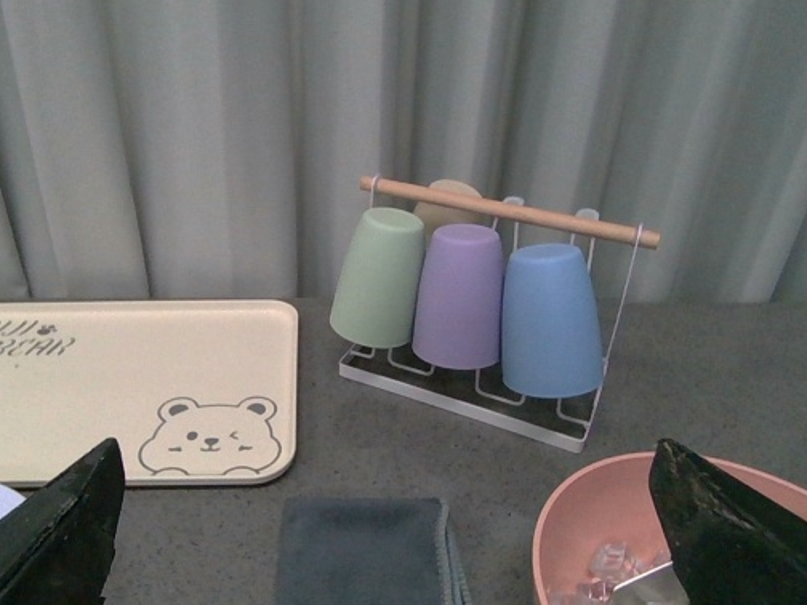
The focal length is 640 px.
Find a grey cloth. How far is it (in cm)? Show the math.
Location: (373, 600)
Endpoints: (276, 588), (466, 588)
Apparent size = 466 - 276 = 190 px
True size ~ 12.4 cm
Depth = focal length * true size / apparent size = 640 * 12.4 / 190 = 41.8 cm
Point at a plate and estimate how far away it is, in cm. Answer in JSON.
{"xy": [13, 388], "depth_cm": 61.4}
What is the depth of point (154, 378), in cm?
62.7
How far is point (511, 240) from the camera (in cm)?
54.7
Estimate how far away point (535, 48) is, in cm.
65.8
